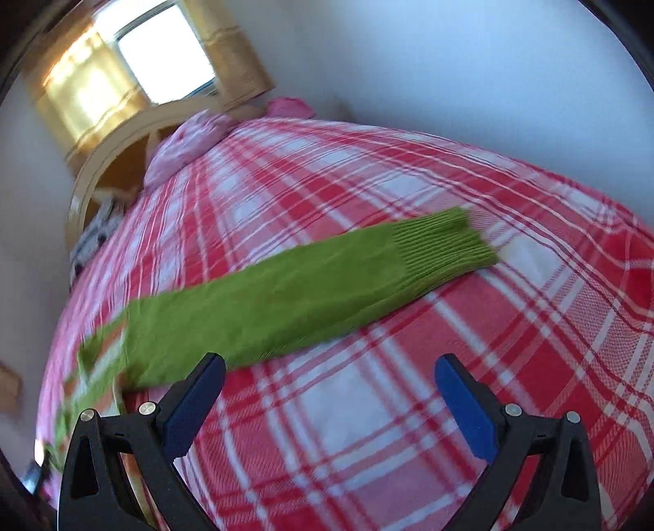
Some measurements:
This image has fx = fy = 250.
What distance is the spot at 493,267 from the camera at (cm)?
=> About 15.8 cm.
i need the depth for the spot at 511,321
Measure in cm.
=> About 12.8 cm.
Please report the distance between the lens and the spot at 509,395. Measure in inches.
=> About 4.1 in.
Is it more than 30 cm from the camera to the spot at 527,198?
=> No.
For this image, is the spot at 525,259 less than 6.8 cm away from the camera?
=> No.
